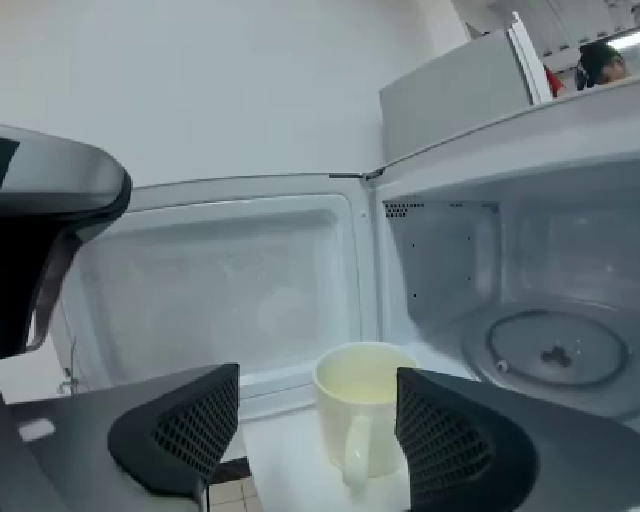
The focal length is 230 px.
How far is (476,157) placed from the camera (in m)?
0.127

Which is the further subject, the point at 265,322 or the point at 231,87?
the point at 231,87

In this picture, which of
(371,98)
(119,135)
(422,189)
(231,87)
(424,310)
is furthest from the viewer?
(371,98)

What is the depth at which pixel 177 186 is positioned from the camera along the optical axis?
0.566 feet

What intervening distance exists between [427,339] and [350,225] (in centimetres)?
16.7

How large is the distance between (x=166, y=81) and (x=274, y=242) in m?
0.777

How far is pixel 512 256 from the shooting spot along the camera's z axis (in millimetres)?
317

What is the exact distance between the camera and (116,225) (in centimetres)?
15.7

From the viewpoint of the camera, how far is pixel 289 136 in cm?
71.8

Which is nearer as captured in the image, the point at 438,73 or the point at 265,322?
the point at 265,322

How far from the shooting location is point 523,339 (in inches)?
8.32

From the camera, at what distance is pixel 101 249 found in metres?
0.158

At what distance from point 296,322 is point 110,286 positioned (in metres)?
0.177

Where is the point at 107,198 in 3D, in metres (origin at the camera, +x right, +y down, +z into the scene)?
(-0.080, -0.022, 0.069)

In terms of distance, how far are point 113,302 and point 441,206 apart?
0.362 m

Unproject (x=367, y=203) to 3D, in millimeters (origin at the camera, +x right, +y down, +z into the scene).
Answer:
(47, -52, 228)

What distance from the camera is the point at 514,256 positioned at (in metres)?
0.314

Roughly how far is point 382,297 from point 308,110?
2.464ft

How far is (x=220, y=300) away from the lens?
7.88 inches

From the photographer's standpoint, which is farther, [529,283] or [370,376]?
[529,283]

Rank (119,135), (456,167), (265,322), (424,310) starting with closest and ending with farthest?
1. (456,167)
2. (265,322)
3. (424,310)
4. (119,135)

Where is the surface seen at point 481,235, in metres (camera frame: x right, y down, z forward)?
(0.251, -0.032, 0.323)

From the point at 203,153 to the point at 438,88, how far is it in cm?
71.4
